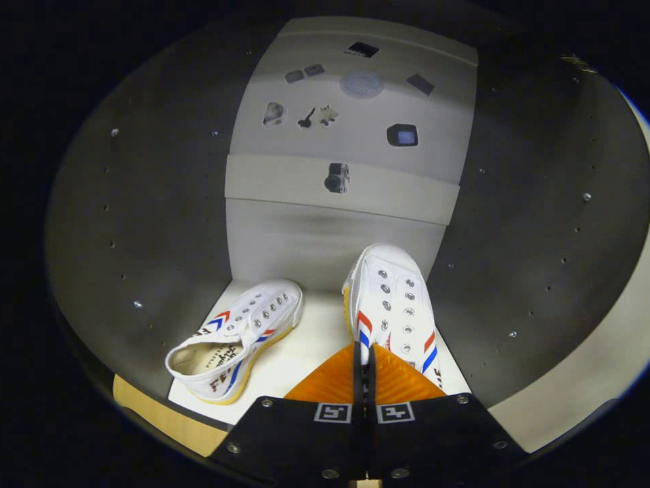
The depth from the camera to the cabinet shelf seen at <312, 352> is 234 mm.
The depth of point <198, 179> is 225 mm.
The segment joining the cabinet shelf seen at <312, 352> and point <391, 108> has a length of 370 mm.
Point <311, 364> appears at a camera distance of 215 mm.
